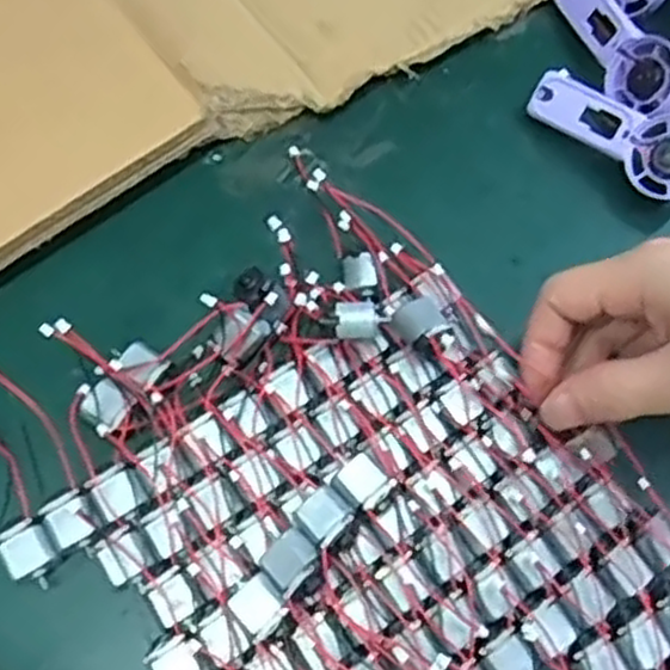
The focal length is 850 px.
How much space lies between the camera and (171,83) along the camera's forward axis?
40.3cm

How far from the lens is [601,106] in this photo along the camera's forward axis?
1.311 feet

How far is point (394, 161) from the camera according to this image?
42.4 centimetres

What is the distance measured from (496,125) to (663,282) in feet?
0.549

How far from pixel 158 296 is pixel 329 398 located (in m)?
0.099

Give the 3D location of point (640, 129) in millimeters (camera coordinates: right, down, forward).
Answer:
(148, -99, 393)

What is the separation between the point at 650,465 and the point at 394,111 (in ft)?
0.700

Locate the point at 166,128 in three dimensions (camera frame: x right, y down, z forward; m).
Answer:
(-0.074, -0.093, 0.395)

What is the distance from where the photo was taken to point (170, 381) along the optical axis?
371mm

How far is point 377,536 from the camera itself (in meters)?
0.344

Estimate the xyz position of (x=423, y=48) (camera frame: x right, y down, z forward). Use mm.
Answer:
(46, -145, 427)

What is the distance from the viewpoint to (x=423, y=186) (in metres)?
0.422

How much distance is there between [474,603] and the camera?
1.099 ft

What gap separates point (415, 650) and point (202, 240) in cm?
20.8

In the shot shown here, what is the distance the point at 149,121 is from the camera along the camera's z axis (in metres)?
0.396

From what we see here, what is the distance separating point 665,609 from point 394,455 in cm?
12.6

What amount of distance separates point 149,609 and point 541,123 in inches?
11.23

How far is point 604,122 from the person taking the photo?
40.1 centimetres
